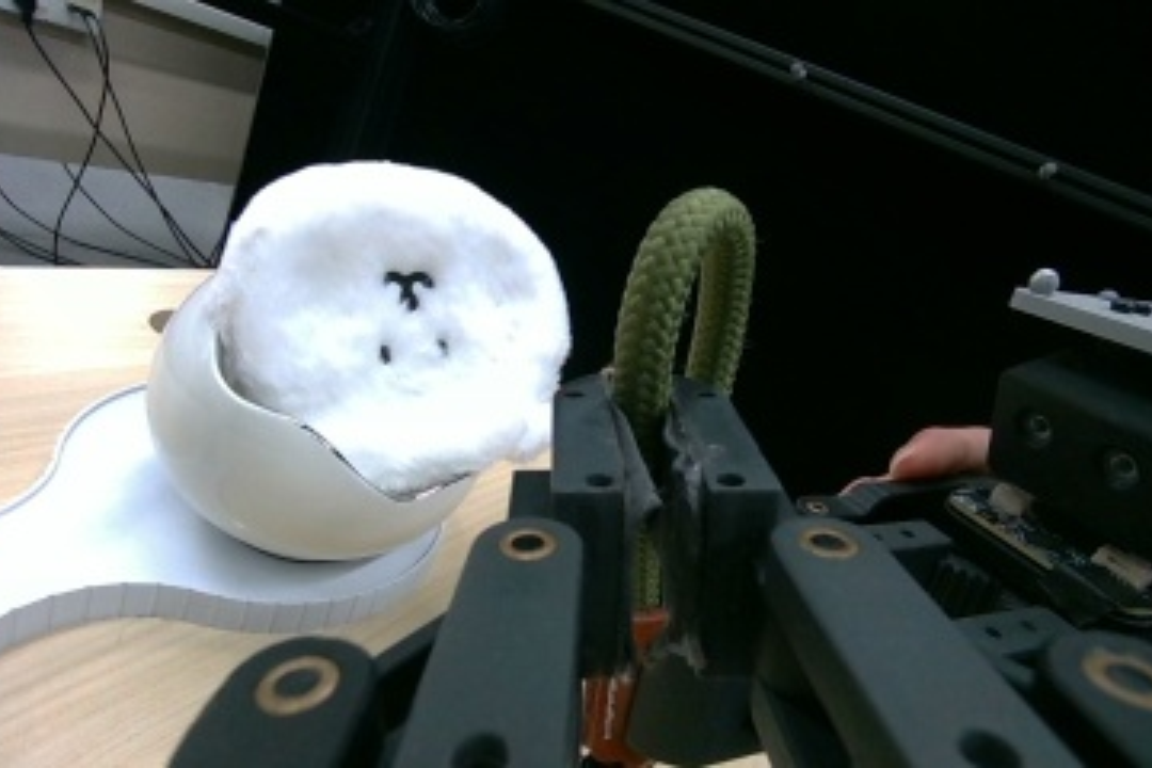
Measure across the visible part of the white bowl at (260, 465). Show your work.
Actual size: about 10.9 cm
Edge pixels: (155, 366), (401, 544)
Apparent size = sqrt((401 - 155)^2 + (544 - 366)^2) = 304 px
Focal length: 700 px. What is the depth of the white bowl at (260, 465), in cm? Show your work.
Depth = focal length * actual size / apparent size = 700 * 10.9 / 304 = 25.1 cm
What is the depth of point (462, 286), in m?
0.288
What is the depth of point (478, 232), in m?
0.289
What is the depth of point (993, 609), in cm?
15.6
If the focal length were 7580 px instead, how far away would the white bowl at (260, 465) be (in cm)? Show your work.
Depth = focal length * actual size / apparent size = 7580 * 10.9 / 304 = 271.8 cm
